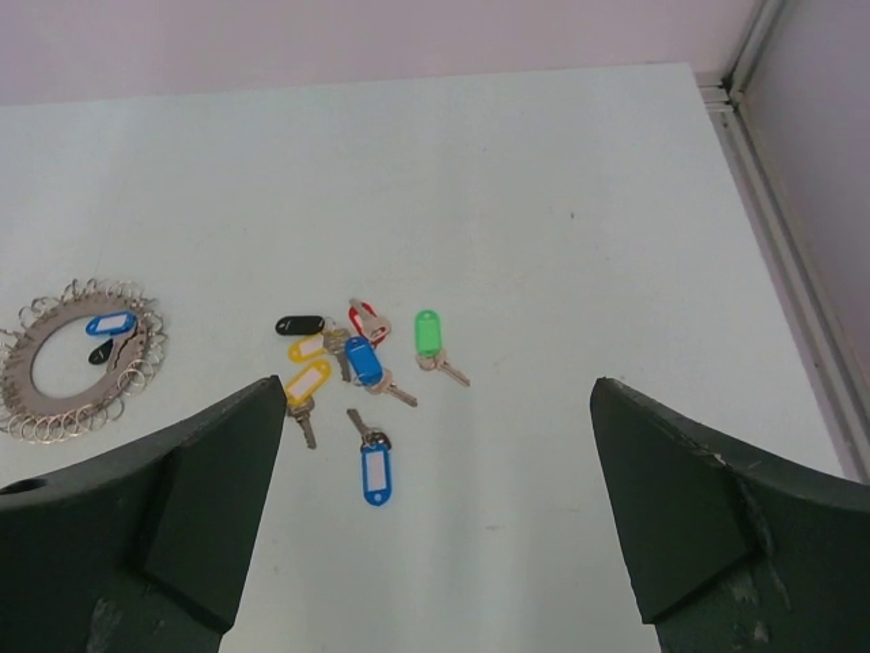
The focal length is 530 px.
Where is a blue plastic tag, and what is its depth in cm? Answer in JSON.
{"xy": [375, 456], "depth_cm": 42.3}
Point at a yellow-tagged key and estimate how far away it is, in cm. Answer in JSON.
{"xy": [309, 347], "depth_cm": 47.7}
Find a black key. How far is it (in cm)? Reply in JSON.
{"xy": [291, 325], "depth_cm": 48.8}
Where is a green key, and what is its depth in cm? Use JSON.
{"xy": [427, 323], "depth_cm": 48.2}
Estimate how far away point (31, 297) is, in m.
0.531
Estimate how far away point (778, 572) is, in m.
0.068
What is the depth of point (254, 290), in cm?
51.7
